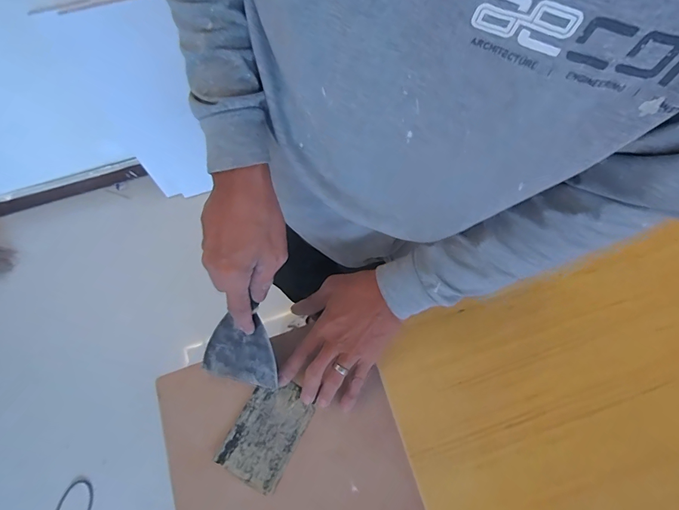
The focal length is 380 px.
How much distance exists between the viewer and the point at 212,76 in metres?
0.347

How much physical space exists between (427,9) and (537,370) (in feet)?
1.377

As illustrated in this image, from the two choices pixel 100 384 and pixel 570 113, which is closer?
pixel 570 113

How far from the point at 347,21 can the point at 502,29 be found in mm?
89

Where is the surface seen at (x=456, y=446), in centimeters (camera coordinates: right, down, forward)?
(13.4, 21.7, 42.6)

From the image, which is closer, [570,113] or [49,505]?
[570,113]

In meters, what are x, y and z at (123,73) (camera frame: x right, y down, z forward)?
(-0.642, -0.544, 1.198)

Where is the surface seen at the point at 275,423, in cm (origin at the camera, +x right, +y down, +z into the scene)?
(-7.5, 20.1, 46.2)

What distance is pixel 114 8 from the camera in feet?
3.476

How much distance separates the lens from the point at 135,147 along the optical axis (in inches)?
55.56

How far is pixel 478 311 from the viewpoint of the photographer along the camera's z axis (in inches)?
18.77

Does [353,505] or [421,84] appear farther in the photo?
[353,505]

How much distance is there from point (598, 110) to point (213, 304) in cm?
147.0

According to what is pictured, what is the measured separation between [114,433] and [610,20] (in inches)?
62.41

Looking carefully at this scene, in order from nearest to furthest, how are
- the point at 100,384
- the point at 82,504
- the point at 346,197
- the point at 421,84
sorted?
the point at 421,84
the point at 346,197
the point at 82,504
the point at 100,384

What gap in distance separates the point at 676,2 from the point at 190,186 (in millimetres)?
1574

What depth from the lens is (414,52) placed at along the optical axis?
225mm

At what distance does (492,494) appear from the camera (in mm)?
404

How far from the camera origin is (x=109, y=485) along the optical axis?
4.068 feet

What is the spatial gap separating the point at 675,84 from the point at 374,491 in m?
0.465

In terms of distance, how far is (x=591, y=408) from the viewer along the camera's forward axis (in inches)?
16.88

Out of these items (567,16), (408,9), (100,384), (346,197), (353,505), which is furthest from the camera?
(100,384)

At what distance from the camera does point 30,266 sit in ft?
4.700
